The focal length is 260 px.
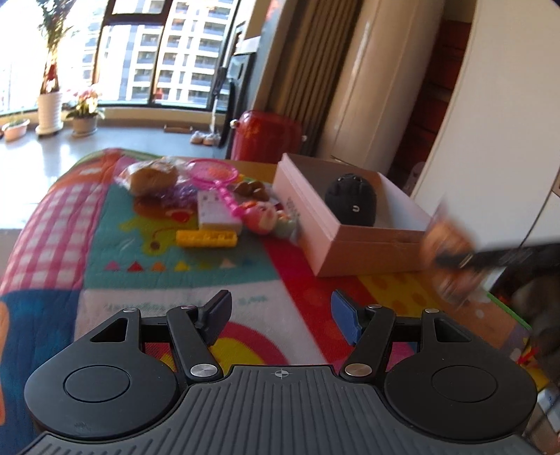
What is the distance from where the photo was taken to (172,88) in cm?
231.7

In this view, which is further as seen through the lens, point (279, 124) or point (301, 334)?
point (279, 124)

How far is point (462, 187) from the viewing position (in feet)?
2.258

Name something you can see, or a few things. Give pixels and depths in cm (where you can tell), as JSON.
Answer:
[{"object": "white cabinet", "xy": [507, 122]}, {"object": "pink doll", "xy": [262, 217], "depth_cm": 29.0}, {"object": "yellow block", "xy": [206, 238], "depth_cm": 26.4}, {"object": "red bin", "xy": [266, 134], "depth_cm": 91.2}, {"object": "pink toy net", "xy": [213, 173]}, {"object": "pink cardboard box", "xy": [315, 217], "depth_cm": 28.7}]

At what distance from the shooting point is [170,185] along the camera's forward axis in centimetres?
31.6

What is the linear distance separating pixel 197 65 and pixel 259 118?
203.9 centimetres

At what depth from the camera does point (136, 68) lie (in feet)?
6.611

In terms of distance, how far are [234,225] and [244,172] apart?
8.39 inches

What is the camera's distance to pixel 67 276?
0.174m

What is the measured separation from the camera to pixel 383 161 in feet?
3.414

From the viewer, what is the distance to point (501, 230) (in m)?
0.568

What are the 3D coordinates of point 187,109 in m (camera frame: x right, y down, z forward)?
(-0.960, -1.210, 2.356)

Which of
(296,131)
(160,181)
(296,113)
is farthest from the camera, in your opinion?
(296,113)

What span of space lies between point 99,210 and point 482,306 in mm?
533

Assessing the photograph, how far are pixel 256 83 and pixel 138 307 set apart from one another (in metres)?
1.140

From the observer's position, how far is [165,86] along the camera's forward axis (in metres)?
2.276

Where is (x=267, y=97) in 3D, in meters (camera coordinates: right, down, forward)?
(-0.062, -0.567, 1.036)

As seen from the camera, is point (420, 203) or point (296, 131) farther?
point (296, 131)
